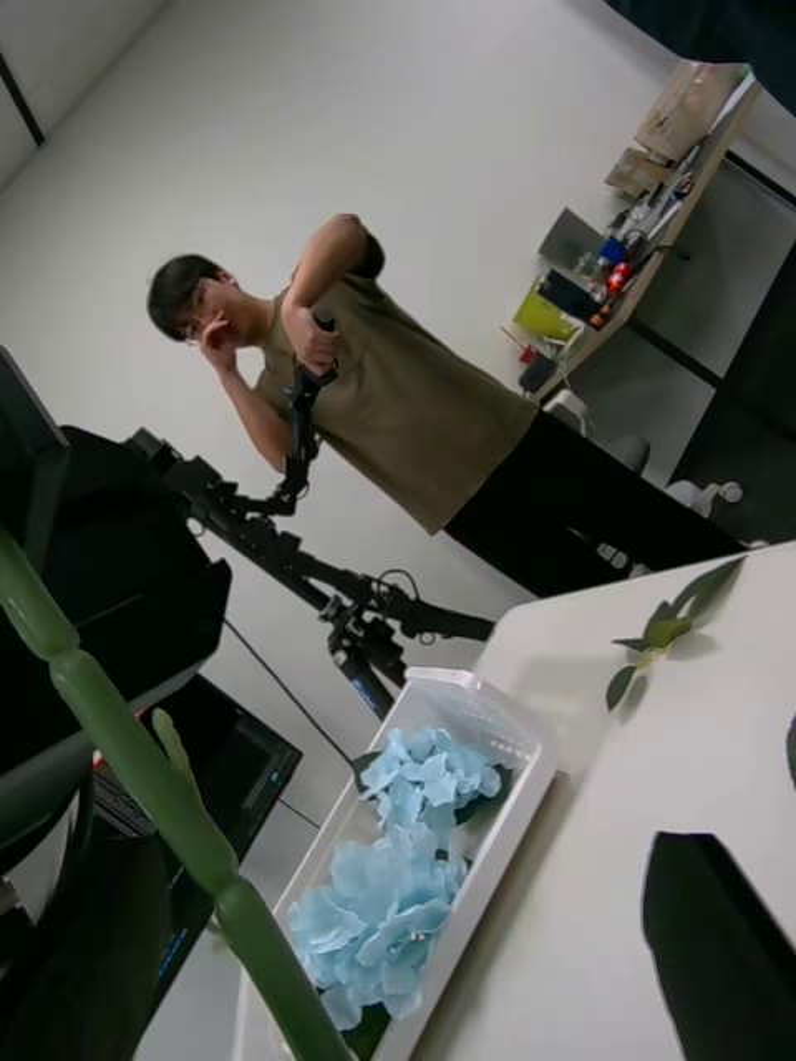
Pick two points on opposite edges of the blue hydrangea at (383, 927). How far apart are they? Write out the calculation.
Actual size ≈ 11.1 cm
Edges: (300, 898), (432, 945)
Apparent size = √((432 − 300)² + (945 − 898)²) = 140 px
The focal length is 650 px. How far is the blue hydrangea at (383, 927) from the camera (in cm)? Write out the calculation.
Depth = focal length × actual size ÷ apparent size = 650 × 11.1 ÷ 140 = 51.5 cm
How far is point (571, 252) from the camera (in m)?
2.480
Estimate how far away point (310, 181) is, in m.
2.461
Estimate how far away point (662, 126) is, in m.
2.252
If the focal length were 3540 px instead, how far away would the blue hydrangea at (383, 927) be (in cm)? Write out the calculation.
Depth = focal length × actual size ÷ apparent size = 3540 × 11.1 ÷ 140 = 280.7 cm
